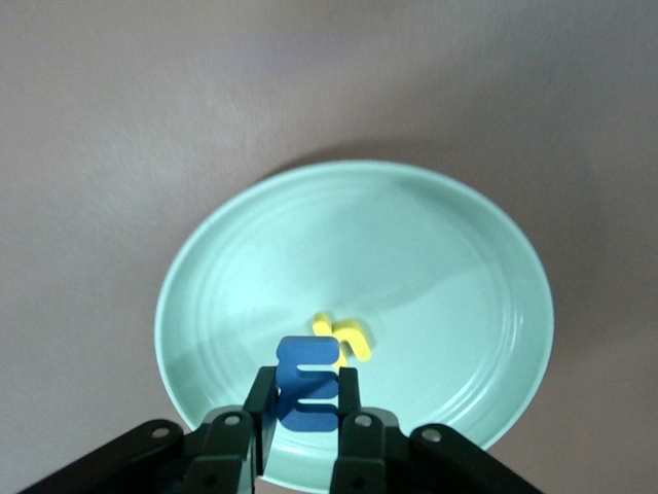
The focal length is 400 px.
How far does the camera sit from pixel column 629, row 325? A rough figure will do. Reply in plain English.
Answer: Maybe 0.23 m.
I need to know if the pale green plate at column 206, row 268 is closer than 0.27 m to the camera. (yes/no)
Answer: yes
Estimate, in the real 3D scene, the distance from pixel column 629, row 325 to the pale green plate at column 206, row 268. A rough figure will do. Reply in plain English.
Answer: Around 0.24 m.
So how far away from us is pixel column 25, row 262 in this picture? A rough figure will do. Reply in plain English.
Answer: The camera is 0.21 m from pixel column 25, row 262.
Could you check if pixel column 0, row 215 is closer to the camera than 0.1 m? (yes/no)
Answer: no
